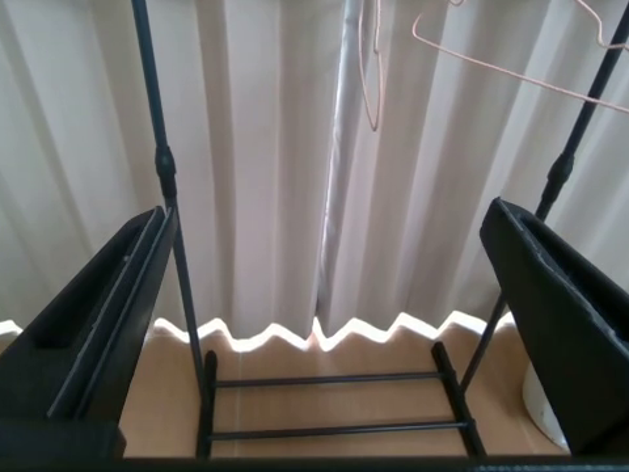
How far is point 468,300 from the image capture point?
1.512 metres

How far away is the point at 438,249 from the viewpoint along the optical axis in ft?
4.313

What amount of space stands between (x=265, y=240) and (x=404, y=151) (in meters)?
0.450

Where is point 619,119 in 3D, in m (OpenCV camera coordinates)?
(0.739, -0.282, 1.064)

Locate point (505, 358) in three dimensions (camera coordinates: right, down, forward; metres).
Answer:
(0.642, 0.413, 1.466)

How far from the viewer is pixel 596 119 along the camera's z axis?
1048 millimetres

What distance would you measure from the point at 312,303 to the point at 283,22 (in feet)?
2.670

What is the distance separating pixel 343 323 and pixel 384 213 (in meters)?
0.462

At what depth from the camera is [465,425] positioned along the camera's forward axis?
124.0 centimetres

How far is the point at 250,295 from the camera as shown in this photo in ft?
4.335

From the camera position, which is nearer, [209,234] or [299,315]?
[209,234]

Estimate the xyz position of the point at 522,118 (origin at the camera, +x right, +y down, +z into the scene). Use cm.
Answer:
(47.9, -27.2, 100.6)

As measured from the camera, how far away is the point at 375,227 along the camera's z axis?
1236 mm

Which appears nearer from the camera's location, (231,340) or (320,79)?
(320,79)

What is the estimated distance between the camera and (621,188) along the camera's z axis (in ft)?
3.897

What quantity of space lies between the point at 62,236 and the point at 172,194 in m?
0.573

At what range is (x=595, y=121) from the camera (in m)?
1.049

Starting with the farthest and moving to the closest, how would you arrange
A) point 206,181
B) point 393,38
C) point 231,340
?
point 231,340 > point 206,181 > point 393,38

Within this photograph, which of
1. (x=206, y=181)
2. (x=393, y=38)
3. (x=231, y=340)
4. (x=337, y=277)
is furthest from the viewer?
(x=231, y=340)

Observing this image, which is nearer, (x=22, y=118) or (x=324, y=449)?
(x=22, y=118)

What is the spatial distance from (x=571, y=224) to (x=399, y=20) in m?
0.822

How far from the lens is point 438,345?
1462 millimetres

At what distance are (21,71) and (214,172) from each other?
448 millimetres
